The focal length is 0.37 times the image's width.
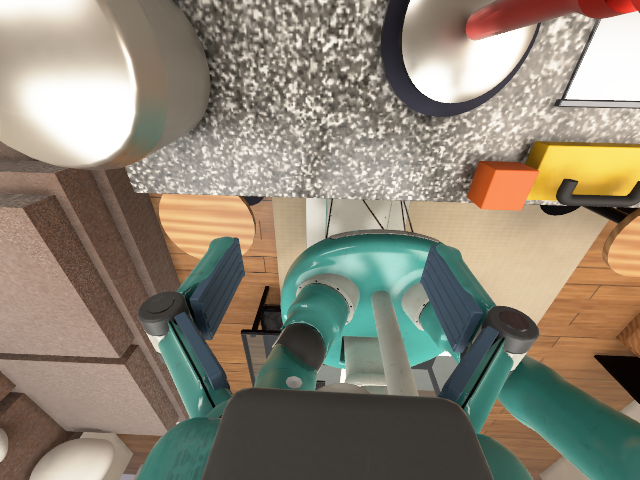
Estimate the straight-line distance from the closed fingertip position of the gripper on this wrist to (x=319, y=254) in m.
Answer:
0.486

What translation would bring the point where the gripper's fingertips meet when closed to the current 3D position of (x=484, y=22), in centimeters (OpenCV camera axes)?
(14.2, -20.7, 9.5)

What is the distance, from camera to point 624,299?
171.8 centimetres

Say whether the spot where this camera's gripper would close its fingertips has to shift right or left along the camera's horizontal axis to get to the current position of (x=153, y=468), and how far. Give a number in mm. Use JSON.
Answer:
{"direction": "left", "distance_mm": 35}

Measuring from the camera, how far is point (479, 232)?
1.465 m

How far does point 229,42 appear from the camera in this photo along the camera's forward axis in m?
0.324

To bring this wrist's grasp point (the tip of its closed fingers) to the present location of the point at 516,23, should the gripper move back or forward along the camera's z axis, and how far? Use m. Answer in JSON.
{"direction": "forward", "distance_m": 0.063}

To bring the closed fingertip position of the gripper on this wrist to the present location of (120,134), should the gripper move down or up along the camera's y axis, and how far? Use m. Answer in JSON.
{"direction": "up", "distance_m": 0.106}

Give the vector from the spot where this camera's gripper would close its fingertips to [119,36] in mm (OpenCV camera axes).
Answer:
(-161, -167, 60)

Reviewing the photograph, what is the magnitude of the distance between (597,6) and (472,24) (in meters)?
0.146

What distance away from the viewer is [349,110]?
14.16 inches

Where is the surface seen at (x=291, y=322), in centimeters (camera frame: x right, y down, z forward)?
(-6.1, 17.7, 54.6)

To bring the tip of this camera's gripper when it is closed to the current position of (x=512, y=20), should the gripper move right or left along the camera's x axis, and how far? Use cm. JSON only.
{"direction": "right", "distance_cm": 14.4}

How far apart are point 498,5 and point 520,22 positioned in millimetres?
34

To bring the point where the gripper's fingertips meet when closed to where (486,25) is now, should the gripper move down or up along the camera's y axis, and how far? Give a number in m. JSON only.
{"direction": "up", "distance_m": 0.203}

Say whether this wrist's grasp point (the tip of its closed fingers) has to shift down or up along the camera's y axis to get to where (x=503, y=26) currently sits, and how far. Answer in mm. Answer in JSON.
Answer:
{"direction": "up", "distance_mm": 188}

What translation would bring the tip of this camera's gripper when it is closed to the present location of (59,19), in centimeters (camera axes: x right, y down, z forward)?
(-19.3, -16.8, 4.6)

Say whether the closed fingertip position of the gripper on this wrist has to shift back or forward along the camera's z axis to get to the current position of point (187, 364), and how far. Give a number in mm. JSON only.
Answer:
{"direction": "back", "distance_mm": 59}

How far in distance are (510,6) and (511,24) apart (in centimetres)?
1.2

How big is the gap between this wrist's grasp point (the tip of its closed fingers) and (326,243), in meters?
0.498
